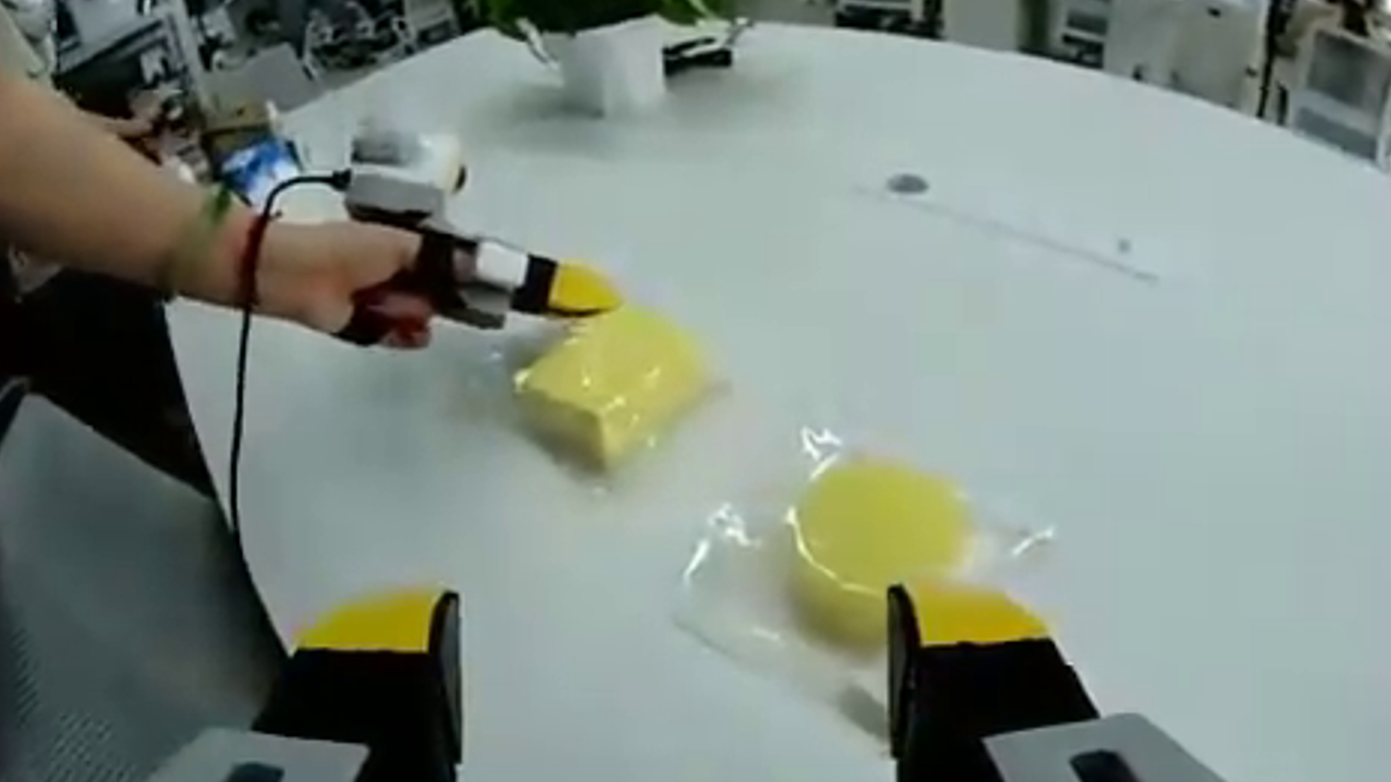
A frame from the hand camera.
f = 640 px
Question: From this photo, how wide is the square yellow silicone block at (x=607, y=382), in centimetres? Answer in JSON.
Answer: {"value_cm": 9.6}

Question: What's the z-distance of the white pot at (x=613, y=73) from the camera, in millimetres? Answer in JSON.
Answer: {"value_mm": 793}

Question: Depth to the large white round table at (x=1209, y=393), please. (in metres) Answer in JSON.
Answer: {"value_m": 0.295}

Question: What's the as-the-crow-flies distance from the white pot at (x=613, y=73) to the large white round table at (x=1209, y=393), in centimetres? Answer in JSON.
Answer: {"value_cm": 75.2}

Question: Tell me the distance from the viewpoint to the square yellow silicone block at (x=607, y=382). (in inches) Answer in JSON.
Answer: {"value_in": 13.5}

